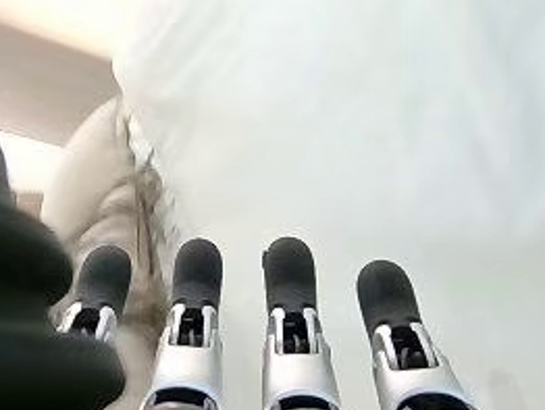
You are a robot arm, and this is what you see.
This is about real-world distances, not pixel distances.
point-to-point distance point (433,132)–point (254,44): 249 mm
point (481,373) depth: 433 mm
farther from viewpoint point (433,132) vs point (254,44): point (254,44)
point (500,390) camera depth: 419 mm
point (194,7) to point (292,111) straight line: 255 mm
